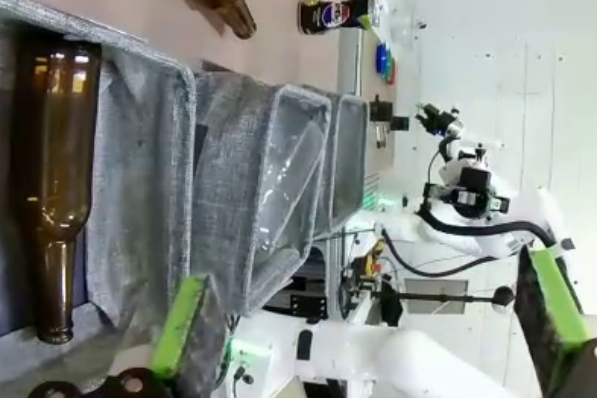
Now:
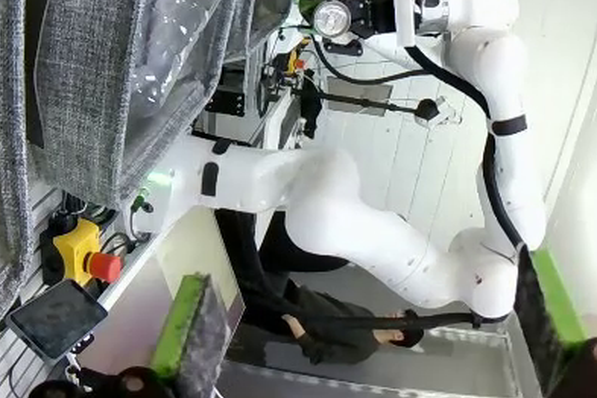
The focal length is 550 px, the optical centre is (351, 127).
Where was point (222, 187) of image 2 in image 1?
[315, 352]
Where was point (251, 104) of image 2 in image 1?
[333, 305]
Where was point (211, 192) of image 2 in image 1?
[306, 356]
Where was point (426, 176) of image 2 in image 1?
[512, 368]
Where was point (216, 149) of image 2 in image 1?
[309, 321]
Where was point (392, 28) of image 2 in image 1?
[450, 201]
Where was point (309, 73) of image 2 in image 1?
[386, 277]
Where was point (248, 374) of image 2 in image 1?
out of view
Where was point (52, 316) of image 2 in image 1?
out of view
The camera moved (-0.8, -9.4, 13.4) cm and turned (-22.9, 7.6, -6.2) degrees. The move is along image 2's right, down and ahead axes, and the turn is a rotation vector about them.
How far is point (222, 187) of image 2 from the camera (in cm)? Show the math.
In image 1: (315, 352)
Lens distortion: too large to triangulate
Estimated depth ≈ 87.0 cm
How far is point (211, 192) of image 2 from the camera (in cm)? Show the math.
In image 1: (306, 356)
Lens distortion: too large to triangulate
Estimated depth ≈ 87.4 cm
